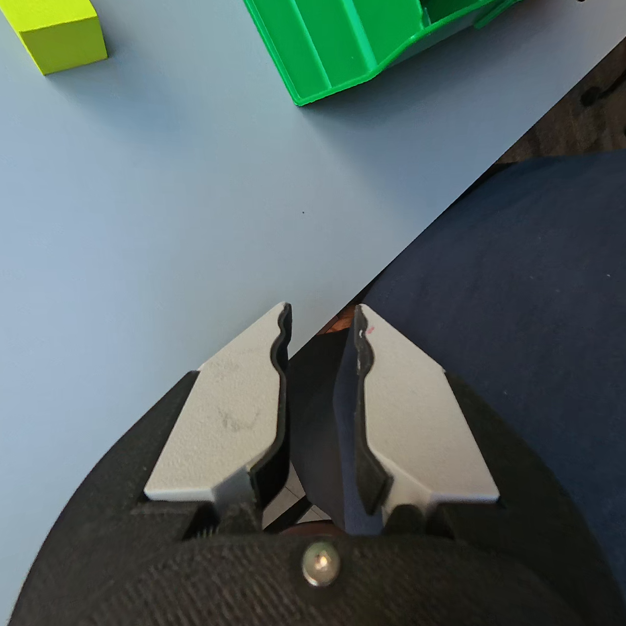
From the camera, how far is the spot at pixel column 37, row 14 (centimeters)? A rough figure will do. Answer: 12
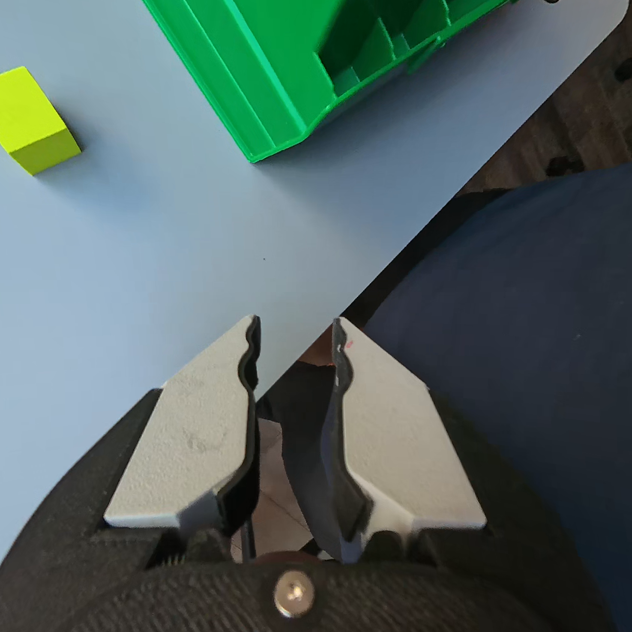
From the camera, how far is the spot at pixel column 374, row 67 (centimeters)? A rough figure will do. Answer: 16
